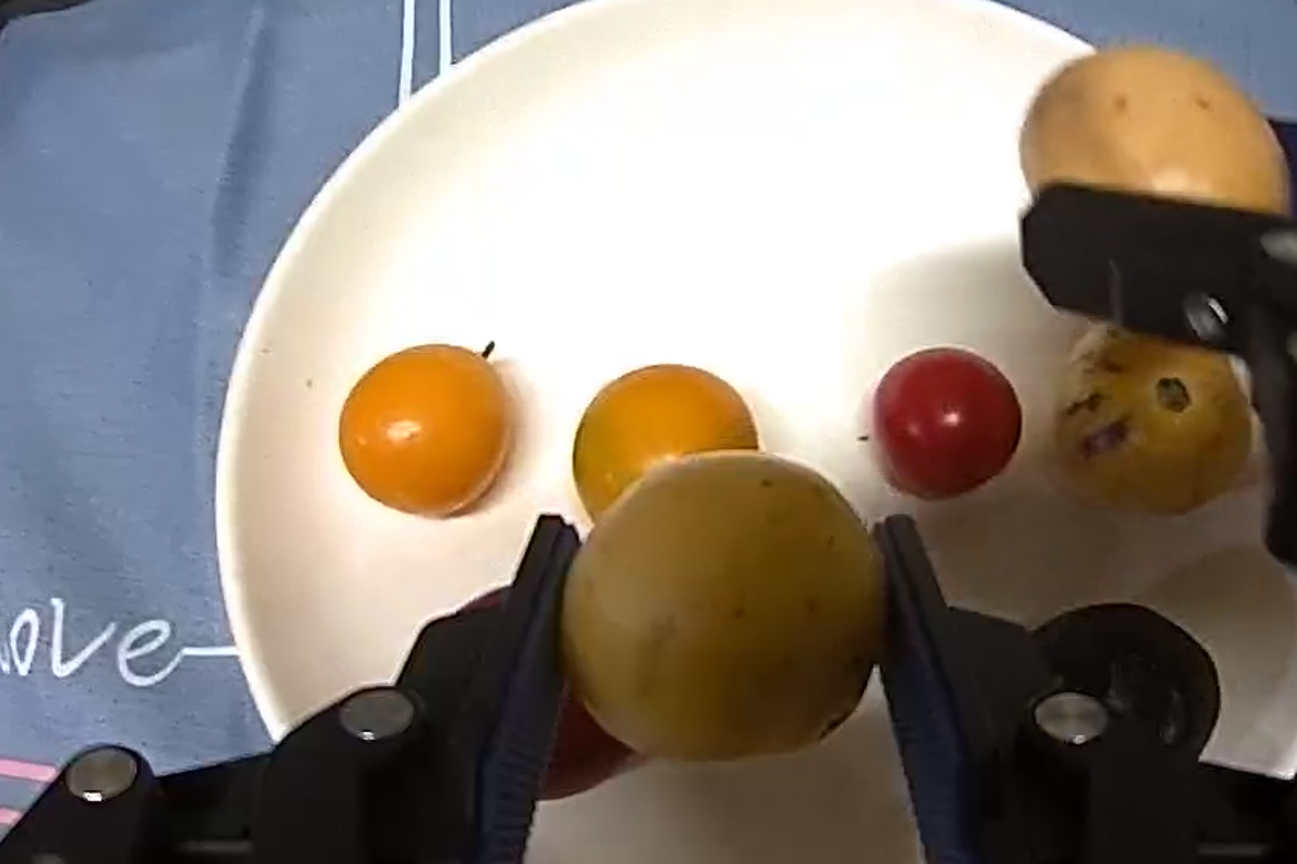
Query: After turning the printed photo 180 degrees, which side of the spotted fruit at 1151,422 is the red fruit at 944,422 on, left or right?
Result: right
Query: Subtracting the camera distance of the yellow fruit at 725,606 from that of the red fruit at 944,422, is the result positive or negative?
Result: positive
Query: Consider two claims. First: the yellow fruit at 725,606 is farther from the lens than the red fruit at 944,422. Second: the red fruit at 944,422 is farther from the lens than the yellow fruit at 725,606. Which one is wrong, the second claim or the first claim?
Result: the first claim
Query: To tow the red fruit at 944,422 over to the yellow fruit at 725,606, which way should the robot drag it, left or right?
Result: left
